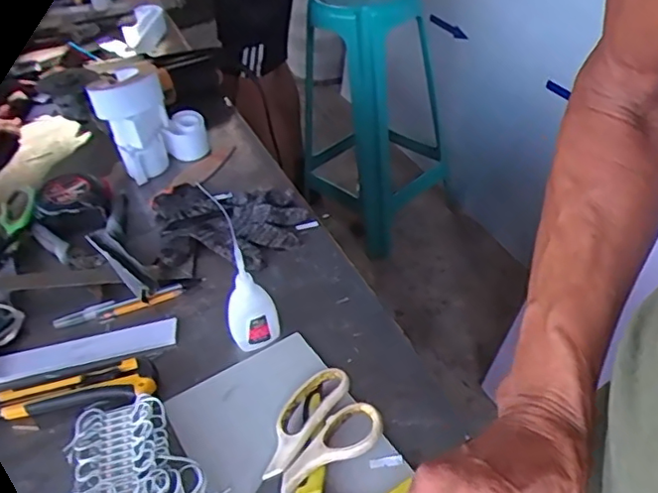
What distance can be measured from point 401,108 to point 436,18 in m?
0.369

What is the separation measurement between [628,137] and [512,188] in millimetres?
1579

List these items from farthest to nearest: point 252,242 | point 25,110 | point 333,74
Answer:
point 333,74 > point 25,110 > point 252,242

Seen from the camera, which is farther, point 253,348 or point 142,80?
point 142,80

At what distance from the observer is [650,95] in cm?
35.9

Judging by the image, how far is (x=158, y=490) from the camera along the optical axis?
0.431m

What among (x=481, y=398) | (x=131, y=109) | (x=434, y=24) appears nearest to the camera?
(x=131, y=109)

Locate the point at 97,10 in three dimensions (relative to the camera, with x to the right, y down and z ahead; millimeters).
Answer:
(-480, -491, 1252)

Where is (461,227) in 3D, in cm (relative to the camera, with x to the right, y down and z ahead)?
(42.7, -6.1, 192.8)

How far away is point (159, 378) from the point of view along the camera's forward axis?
539mm

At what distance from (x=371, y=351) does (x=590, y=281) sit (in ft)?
0.830

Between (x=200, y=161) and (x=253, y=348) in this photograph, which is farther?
(x=200, y=161)

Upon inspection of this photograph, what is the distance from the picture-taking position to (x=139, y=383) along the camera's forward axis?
523 millimetres

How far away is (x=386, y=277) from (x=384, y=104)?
475 mm

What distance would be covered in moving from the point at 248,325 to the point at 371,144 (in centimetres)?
119.6

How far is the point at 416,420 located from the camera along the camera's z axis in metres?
0.495

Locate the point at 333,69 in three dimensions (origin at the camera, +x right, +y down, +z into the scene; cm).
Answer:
(2.1, -74.3, 252.6)

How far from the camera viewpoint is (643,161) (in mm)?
371

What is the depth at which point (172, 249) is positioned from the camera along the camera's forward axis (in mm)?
665

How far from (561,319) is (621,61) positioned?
5.97 inches

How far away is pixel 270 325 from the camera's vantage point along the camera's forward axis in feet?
1.837

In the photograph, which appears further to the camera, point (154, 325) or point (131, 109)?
point (131, 109)

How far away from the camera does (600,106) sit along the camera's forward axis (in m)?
0.377
